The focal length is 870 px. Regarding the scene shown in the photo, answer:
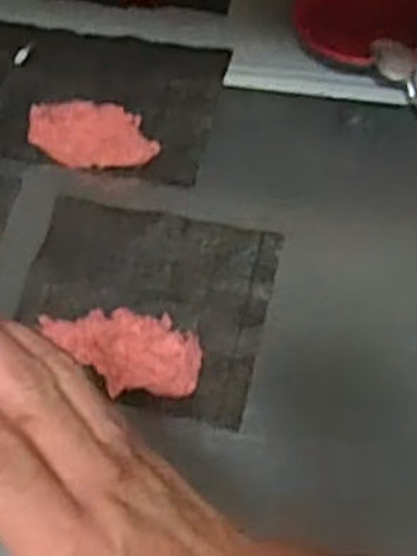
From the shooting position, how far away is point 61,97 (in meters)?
0.822

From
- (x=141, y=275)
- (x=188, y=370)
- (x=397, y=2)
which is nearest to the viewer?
(x=188, y=370)

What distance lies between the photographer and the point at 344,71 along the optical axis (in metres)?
0.808

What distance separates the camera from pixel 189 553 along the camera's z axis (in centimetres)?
29.3

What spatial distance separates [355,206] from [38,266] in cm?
28.9

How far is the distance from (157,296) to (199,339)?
55mm

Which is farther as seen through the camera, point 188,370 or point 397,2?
point 397,2

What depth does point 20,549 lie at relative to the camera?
0.852ft

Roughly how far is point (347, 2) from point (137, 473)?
2.070 ft

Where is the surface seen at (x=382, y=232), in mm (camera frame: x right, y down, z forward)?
(154, -40, 780)

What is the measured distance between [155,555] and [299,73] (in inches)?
24.48

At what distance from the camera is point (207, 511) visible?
319mm

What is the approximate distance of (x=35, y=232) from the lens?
73.9 cm

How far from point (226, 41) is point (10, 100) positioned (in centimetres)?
21.9

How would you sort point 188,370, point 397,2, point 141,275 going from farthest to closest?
point 397,2
point 141,275
point 188,370

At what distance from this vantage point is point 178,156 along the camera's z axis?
2.548 feet

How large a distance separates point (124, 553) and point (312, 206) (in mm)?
558

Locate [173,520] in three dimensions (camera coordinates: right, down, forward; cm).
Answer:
(-1.2, 8.4, 29.8)

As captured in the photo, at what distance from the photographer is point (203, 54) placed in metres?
0.849

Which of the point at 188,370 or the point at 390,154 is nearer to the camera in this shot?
the point at 188,370

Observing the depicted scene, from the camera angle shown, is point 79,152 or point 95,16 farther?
point 95,16

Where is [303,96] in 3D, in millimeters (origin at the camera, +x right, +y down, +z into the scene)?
(88, -169, 813)

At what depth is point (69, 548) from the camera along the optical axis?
265mm
